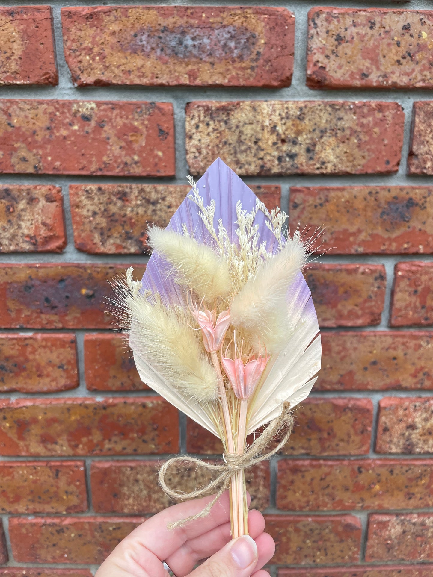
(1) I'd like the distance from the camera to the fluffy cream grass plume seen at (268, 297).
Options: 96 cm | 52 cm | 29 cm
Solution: 29 cm
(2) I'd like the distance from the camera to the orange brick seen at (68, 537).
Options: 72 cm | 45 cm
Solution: 45 cm
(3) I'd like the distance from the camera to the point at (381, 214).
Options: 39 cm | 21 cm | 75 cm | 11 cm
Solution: 39 cm
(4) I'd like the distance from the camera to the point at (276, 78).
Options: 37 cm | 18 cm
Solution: 37 cm
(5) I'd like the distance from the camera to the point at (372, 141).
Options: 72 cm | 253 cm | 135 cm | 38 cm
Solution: 38 cm
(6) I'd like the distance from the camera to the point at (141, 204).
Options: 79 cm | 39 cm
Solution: 39 cm
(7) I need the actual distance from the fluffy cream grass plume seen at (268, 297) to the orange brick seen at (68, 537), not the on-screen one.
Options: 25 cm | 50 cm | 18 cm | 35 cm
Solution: 35 cm
